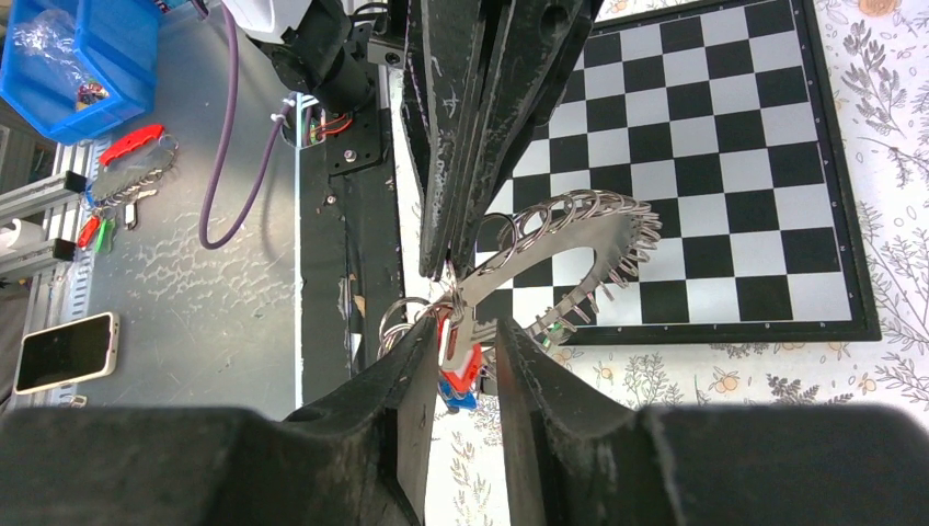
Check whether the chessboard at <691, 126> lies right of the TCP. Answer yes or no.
Yes.
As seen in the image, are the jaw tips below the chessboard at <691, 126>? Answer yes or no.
Yes.
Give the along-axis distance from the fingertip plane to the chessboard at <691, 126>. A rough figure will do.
27 cm.
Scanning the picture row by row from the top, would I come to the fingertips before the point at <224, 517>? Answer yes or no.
Yes.
